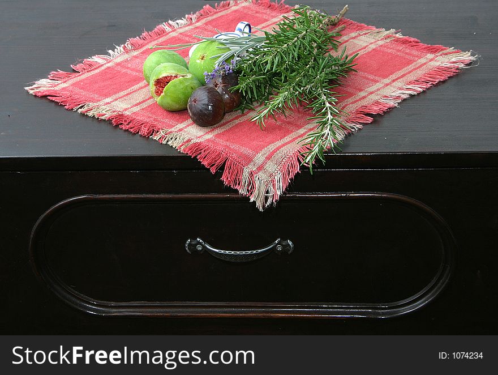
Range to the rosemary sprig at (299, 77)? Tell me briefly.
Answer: Depth: 80.0 cm.
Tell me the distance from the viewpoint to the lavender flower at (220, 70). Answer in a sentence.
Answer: The lavender flower at (220, 70) sits about 79.6 cm away.
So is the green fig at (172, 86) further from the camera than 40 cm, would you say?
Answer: yes
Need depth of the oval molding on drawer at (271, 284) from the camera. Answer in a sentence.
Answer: The camera is 86.1 cm from the oval molding on drawer at (271, 284).
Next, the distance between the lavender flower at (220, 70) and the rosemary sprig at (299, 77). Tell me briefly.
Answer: Just about 7.4 cm.
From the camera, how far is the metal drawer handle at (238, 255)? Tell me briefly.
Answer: 82.3 cm, roughly.
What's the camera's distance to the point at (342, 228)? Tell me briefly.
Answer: Depth: 82.6 cm.
